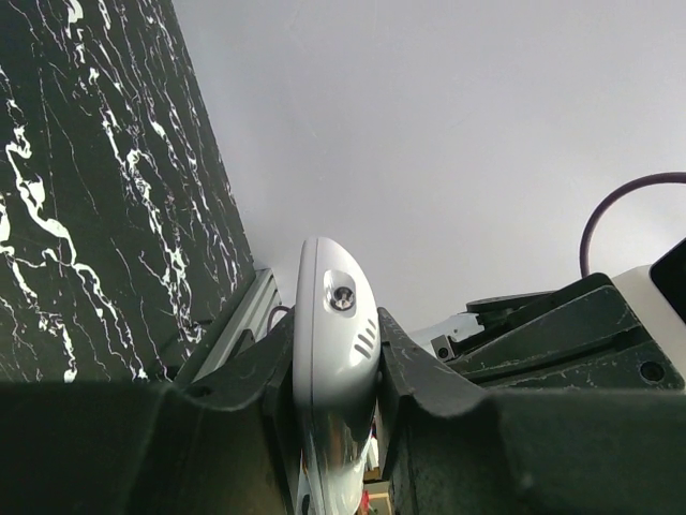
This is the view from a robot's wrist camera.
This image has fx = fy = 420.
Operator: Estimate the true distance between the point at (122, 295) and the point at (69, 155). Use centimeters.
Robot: 12.0 cm.
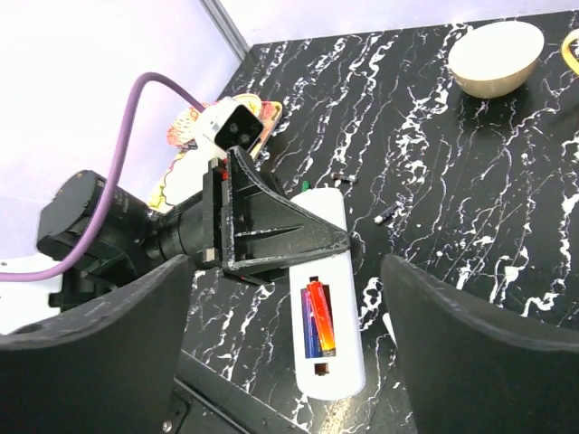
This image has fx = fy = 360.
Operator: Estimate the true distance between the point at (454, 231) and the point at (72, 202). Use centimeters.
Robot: 41.5 cm.
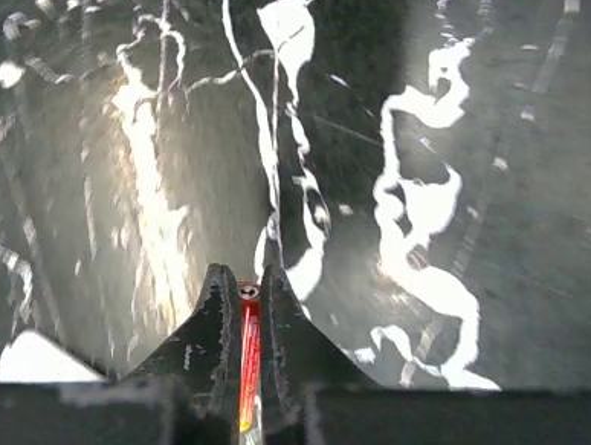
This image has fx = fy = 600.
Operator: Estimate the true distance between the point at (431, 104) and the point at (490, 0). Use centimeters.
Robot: 2.9 cm.
